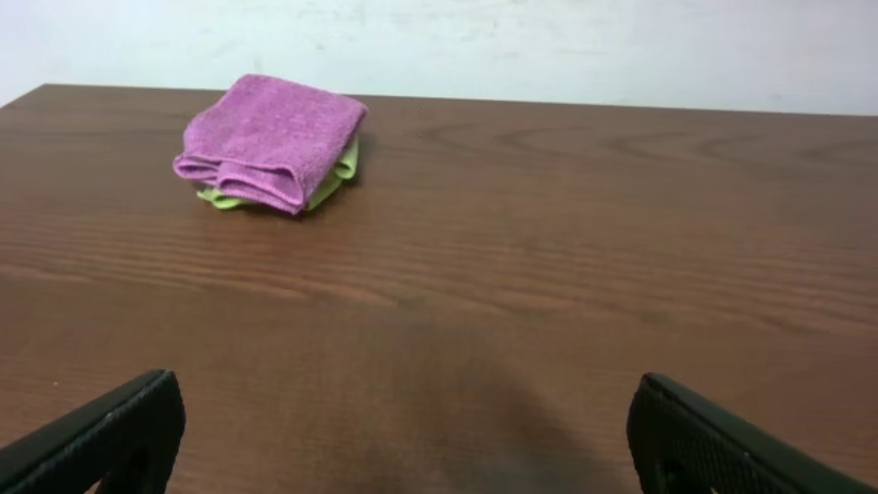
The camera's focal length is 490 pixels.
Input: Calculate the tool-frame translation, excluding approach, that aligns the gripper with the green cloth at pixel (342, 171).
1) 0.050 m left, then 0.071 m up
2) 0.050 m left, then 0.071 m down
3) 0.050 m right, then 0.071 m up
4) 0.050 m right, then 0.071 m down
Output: 2
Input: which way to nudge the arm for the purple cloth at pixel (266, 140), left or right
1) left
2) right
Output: 1
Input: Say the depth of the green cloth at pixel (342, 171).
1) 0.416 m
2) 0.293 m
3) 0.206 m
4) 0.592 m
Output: 1
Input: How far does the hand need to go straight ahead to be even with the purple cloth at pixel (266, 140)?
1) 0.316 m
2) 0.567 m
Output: 1
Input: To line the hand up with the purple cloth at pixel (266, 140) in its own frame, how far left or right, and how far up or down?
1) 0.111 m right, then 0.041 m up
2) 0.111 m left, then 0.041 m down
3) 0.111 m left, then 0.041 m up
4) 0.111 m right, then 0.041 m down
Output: 2
